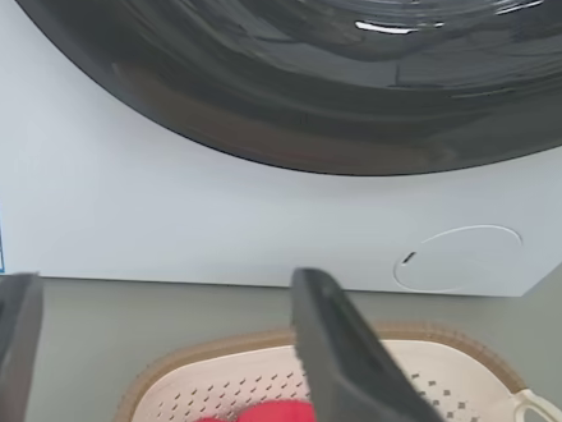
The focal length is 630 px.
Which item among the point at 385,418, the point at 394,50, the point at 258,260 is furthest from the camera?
the point at 258,260

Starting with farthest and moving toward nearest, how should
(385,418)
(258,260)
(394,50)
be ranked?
1. (258,260)
2. (394,50)
3. (385,418)

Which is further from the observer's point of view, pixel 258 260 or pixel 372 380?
pixel 258 260

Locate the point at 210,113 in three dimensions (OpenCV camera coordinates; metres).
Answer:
(-0.042, -0.058, 0.366)

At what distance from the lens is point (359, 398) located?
0.260ft

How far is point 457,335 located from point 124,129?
0.275m

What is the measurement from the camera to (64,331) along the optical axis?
1.727 feet

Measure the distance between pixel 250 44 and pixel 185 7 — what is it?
0.043 meters

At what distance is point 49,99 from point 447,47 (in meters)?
0.238

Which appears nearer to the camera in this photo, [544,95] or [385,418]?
[385,418]

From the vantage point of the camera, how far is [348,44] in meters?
0.357

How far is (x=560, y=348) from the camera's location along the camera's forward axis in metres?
0.669

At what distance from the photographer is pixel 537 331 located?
673 millimetres

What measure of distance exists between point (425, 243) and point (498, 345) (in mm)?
158

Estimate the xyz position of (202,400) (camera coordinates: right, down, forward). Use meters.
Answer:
(-0.057, 0.138, 0.452)

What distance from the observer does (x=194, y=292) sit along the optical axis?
0.590 metres

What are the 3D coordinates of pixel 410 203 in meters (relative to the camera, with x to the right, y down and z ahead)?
(0.099, -0.006, 0.512)

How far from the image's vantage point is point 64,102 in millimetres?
376

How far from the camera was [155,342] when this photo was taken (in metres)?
0.547

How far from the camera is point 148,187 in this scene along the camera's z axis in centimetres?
45.3

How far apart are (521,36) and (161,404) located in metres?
0.312

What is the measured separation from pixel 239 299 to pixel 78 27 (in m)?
0.347
